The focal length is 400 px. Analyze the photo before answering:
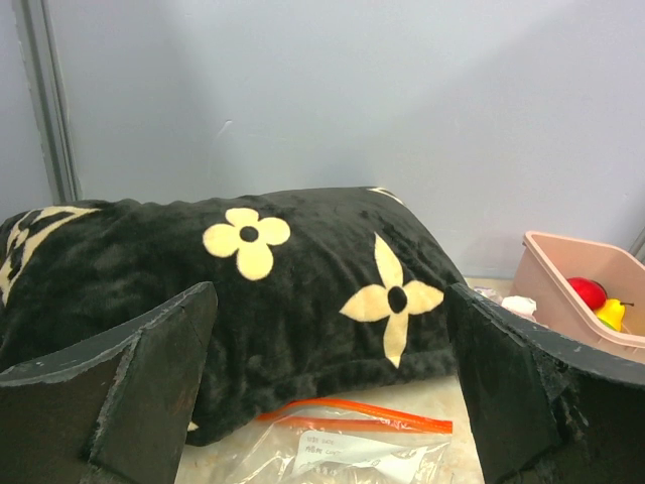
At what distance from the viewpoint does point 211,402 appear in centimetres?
38.9

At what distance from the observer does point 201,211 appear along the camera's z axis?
0.46m

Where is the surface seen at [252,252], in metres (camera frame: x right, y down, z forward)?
(-0.082, 0.011, 0.432)

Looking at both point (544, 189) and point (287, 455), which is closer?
point (287, 455)

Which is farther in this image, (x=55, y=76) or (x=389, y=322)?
(x=55, y=76)

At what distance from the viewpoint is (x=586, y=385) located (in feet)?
0.22

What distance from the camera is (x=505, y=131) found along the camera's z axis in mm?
730

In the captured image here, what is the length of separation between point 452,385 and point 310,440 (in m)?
0.24

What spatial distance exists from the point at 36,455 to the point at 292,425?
1.441 feet

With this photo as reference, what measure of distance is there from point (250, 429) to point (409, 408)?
0.706 ft

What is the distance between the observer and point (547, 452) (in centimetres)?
7.8

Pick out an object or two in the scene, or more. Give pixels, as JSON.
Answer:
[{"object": "crinkly clear zip-top bag", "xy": [342, 456]}]

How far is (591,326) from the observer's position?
53.5 centimetres

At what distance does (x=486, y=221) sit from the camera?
0.83 meters

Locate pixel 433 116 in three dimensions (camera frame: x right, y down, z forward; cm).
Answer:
(18.8, -22.4, 69.7)

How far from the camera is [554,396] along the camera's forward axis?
0.08m

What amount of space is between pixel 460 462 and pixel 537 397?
48.1 centimetres

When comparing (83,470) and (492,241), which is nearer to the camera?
(83,470)
